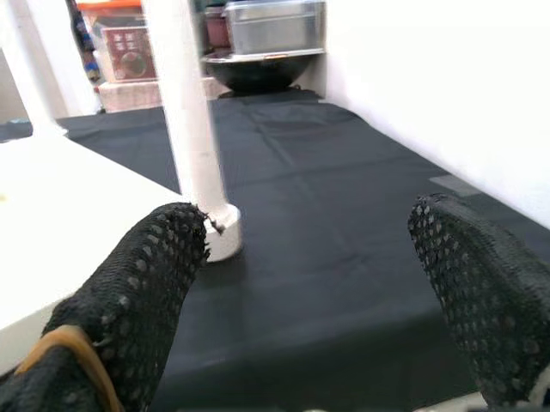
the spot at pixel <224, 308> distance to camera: 27.9 centimeters
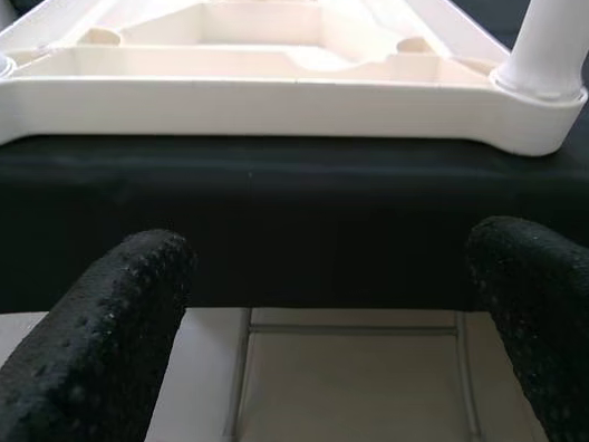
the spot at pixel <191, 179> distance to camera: 23.6 centimeters
